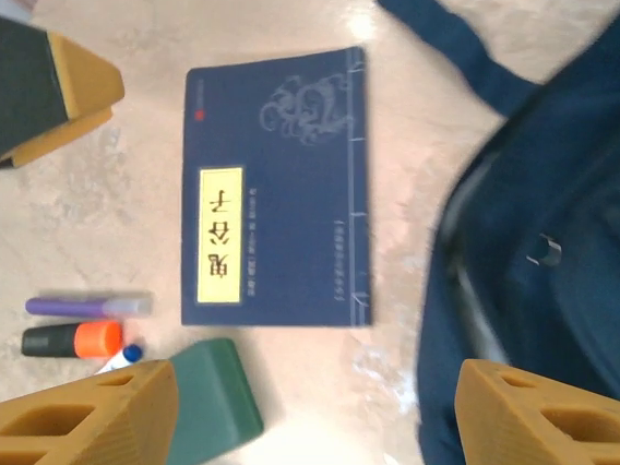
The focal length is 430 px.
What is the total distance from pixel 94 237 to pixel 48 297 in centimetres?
7.1

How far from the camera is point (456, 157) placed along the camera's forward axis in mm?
254

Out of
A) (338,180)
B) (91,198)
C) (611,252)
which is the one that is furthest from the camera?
(91,198)

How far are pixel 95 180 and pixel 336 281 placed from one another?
253 millimetres

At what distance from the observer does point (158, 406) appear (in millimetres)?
87

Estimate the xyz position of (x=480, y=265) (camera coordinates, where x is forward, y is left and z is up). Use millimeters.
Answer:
(195, -78, -15)

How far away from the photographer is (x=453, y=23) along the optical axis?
26.0 centimetres

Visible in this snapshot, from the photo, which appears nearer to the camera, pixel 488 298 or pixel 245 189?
pixel 488 298

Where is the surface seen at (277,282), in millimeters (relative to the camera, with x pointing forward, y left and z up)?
(277, 21, -32)

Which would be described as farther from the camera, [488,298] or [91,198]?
[91,198]

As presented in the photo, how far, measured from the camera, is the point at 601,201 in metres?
0.171

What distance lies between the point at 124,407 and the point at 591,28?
0.941 ft

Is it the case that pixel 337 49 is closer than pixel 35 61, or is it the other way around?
pixel 35 61

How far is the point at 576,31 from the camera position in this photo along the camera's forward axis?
238 mm

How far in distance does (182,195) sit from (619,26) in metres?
0.269

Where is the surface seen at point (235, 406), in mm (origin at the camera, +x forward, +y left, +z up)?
(263, 46, -106)

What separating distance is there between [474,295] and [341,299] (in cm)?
8.9

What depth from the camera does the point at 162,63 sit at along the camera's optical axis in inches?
14.80

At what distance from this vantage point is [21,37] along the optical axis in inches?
6.64

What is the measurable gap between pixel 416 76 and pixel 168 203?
209 mm

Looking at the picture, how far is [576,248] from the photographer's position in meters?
0.171

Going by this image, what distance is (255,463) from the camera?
0.273m

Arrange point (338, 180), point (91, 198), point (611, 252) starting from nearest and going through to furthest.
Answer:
1. point (611, 252)
2. point (338, 180)
3. point (91, 198)
